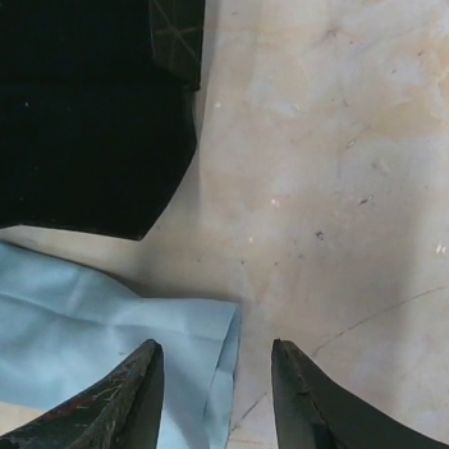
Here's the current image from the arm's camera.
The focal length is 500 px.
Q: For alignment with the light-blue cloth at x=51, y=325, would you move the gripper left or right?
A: left
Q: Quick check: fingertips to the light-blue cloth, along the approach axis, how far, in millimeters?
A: 29
